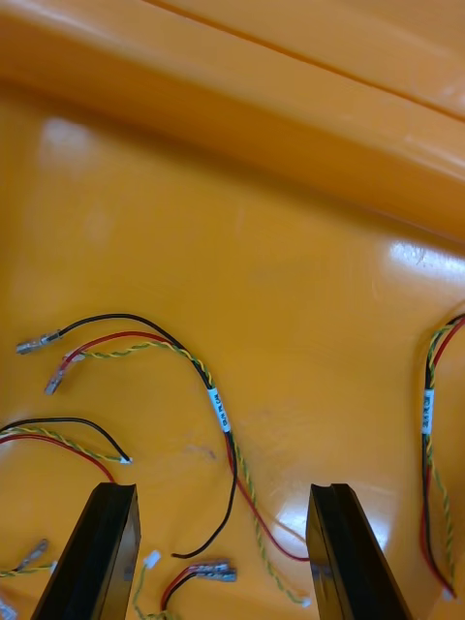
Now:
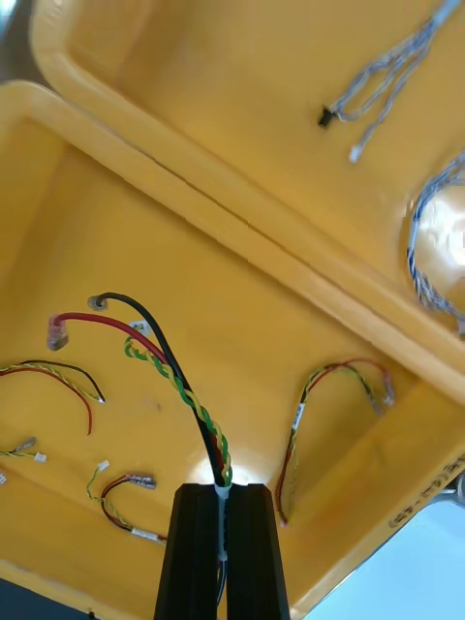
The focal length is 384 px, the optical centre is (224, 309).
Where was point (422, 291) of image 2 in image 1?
out of view
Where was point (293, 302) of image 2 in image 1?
[372, 234]
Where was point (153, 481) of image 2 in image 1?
[231, 569]
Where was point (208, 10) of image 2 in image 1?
out of view
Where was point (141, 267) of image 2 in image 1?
[133, 240]
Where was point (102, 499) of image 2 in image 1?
[162, 613]
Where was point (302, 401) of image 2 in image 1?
[428, 386]
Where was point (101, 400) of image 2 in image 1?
[124, 460]
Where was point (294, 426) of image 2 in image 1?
[426, 430]
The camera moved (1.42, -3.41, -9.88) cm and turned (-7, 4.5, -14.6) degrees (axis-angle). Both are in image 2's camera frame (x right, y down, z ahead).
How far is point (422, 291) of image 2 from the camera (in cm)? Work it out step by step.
Same point in image 1: out of view, so can't triangulate
Depth by eye ≈ 26.6 cm
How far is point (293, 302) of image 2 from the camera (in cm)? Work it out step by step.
Same point in image 1: (372, 234)
Lens distortion: small
With the camera's turn undone = (372, 234) rotated by (7, -4.5, 14.6) degrees = (362, 224)
Shift in y = 224 - 302 = -78 px
Pixels from centre = 224 - 309 = -85 px
Depth = (focal length * move down - pixels from centre * move ahead) / shift = (384 * (-3.41) - (-85) * (-9.88)) / (-78) = (-1309.44 - 839.8) / (-78) = -2149.24 / (-78) = 27.6 cm
